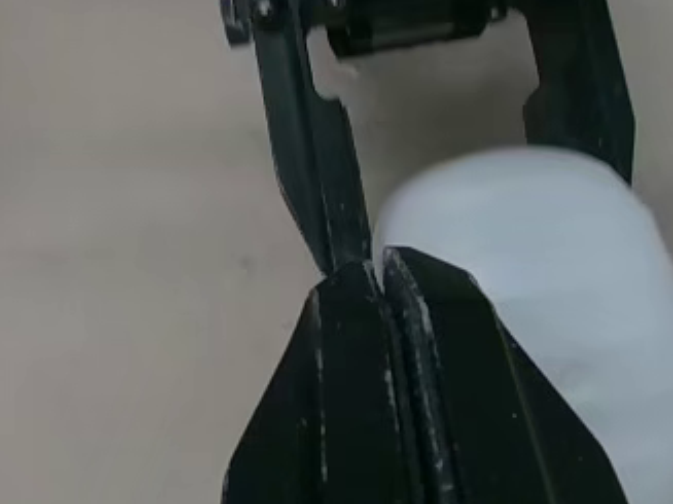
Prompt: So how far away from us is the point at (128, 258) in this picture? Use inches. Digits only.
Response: 8.5

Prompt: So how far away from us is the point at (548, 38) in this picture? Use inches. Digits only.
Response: 6.4

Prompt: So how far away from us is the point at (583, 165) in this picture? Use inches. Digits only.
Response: 4.9

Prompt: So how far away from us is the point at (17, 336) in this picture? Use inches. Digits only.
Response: 8.4

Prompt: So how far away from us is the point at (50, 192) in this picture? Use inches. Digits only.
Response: 8.5

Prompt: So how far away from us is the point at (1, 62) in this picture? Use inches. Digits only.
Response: 8.6

